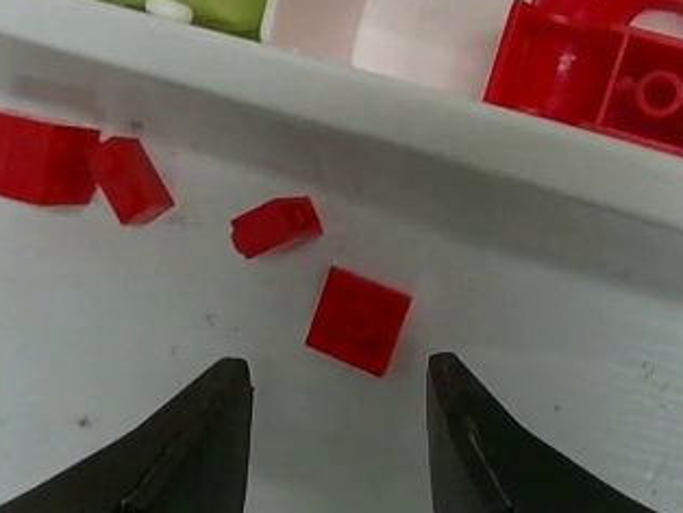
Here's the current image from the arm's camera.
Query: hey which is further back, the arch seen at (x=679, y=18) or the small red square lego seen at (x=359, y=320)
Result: Depth comparison of the arch seen at (x=679, y=18) and the small red square lego seen at (x=359, y=320): the farther is the small red square lego.
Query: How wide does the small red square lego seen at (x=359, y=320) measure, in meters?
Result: To fit around the small red square lego seen at (x=359, y=320), the fingers should spread 0.017 m.
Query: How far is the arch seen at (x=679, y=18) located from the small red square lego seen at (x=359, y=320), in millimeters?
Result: The estimated distance from the small red square lego seen at (x=359, y=320) to the arch seen at (x=679, y=18) is 74 mm.
